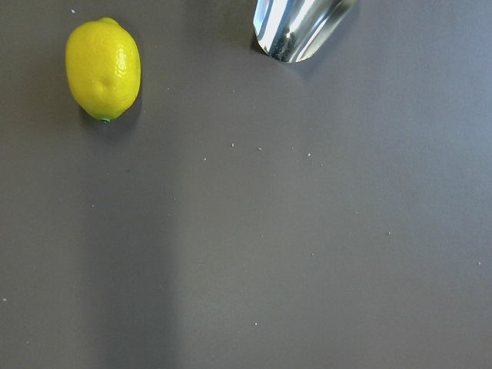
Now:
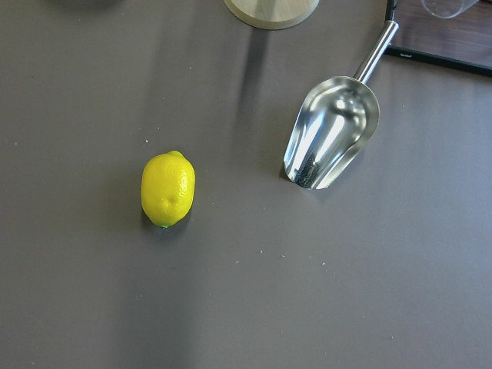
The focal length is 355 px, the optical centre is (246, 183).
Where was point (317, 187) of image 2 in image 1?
[299, 59]
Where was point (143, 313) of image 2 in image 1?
[98, 224]
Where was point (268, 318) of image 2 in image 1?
[246, 221]
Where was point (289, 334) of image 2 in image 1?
[271, 236]
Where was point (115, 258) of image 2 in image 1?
[55, 164]
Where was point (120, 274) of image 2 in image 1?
[64, 182]
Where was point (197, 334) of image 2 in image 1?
[165, 243]
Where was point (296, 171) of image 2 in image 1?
[271, 39]
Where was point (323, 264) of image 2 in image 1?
[308, 155]
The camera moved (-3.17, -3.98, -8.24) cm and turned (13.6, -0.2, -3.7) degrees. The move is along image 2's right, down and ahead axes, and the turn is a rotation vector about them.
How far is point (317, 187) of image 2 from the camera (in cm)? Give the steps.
In image 1: (299, 59)
Lens distortion: small
With the camera's turn undone = (299, 59) rotated by (-13.6, 0.2, 3.7) degrees = (302, 151)
Shift in y = 151 − 187 = -36 px
Pixels from centre = 151 − 183 = -32 px
Depth = (focal length × move down − pixels from centre × move ahead) / shift = (355 × (-3.98) − (-32) × (-8.24)) / (-36) = (-1412.9 − 263.68) / (-36) = -1676.58 / (-36) = 46.6 cm
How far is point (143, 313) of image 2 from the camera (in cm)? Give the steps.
In image 1: (98, 224)
Lens distortion: small
With the camera's turn undone = (98, 224) rotated by (-13.6, 0.2, 3.7) degrees = (86, 303)
Shift in x = 86 − 143 = -57 px
Pixels from centre = 86 − 246 = -160 px
Depth = (focal length × move right − pixels from centre × move ahead) / shift = (355 × (-3.17) − (-160) × (-8.24)) / (-57) = (-1125.35 − 1318.4) / (-57) = -2443.75 / (-57) = 42.9 cm
